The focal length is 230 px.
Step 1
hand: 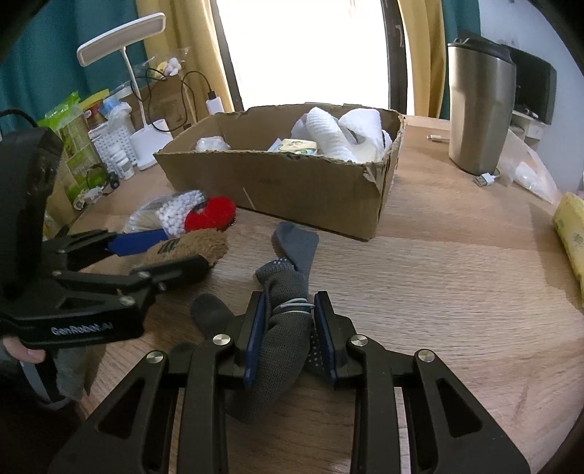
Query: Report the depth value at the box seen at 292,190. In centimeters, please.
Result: approx. 15.6 centimeters
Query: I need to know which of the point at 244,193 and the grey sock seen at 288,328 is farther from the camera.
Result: the point at 244,193
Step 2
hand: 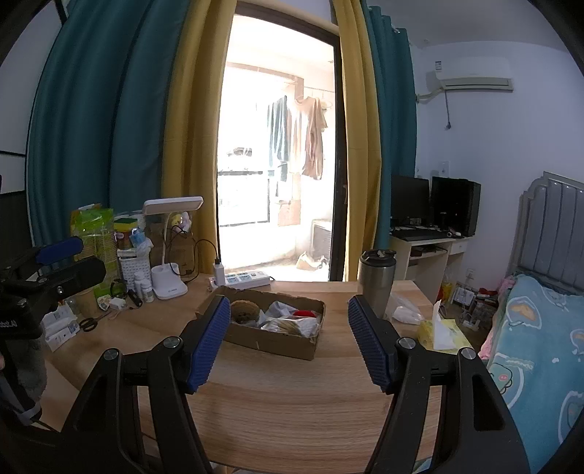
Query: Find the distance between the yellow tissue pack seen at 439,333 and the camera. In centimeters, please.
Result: approx. 32.3 centimeters
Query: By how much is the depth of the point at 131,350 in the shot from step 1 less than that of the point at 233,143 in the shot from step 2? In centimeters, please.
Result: 170.4 centimeters
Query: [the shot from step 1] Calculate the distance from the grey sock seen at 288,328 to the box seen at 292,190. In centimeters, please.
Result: approx. 9.3 centimeters
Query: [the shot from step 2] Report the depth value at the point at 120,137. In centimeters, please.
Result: approx. 59.4 centimeters
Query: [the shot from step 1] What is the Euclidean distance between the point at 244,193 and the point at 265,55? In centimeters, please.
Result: approx. 114.3 centimeters
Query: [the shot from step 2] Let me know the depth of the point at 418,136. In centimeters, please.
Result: approx. 182.7 centimeters
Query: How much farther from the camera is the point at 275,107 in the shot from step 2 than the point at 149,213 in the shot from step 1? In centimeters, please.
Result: 147.0 centimeters
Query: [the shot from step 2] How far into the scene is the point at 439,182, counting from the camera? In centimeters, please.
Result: approx. 159.7 centimeters
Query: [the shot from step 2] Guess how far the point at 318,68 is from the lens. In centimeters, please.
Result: approx. 164.7 centimeters
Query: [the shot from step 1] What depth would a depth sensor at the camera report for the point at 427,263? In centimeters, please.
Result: approx. 14.0 centimeters
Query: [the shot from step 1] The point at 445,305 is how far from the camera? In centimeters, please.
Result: approx. 11.5 centimeters
